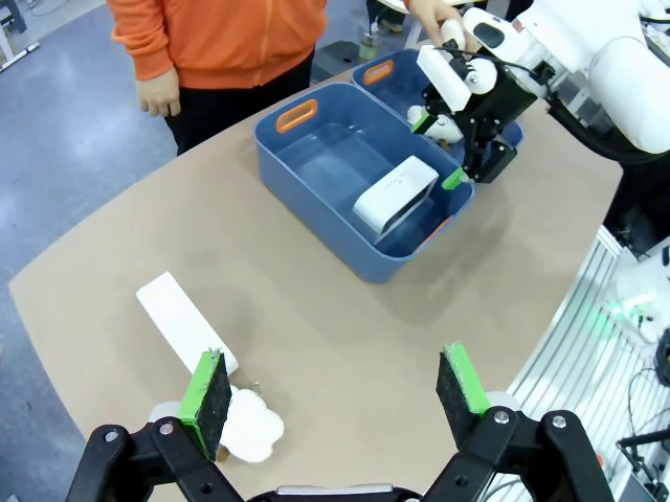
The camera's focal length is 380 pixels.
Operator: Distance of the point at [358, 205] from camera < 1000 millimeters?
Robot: Yes
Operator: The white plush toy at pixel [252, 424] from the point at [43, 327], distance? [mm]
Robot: 326
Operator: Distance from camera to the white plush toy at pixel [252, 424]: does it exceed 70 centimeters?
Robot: No
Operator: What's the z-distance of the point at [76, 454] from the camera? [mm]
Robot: 962
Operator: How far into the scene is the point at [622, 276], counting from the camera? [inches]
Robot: 29.8
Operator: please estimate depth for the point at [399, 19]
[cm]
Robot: 206.8
